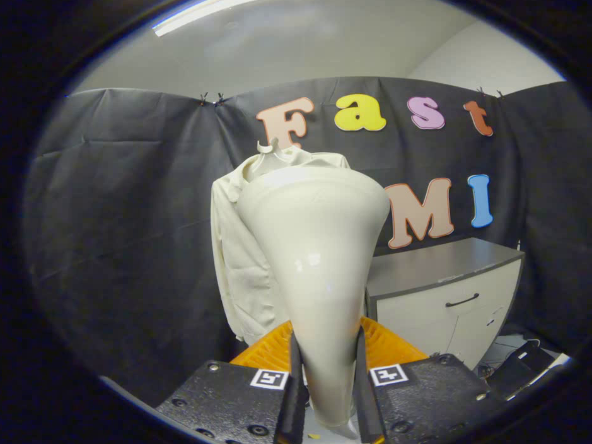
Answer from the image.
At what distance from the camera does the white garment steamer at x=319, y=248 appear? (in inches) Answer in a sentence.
The camera is separated from the white garment steamer at x=319, y=248 by 4.3 inches.
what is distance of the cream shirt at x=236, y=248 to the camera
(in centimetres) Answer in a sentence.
The depth of the cream shirt at x=236, y=248 is 54.9 centimetres.
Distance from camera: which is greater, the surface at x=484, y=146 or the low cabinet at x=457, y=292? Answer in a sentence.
As for the surface at x=484, y=146 and the low cabinet at x=457, y=292, the farther away is the surface at x=484, y=146.
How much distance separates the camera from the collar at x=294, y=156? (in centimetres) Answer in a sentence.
The z-distance from the camera to the collar at x=294, y=156 is 50.2 centimetres.
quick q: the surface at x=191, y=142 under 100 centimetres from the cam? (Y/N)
Y
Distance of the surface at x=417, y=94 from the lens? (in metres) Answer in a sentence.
The estimated depth of the surface at x=417, y=94 from the camera is 0.707 metres.
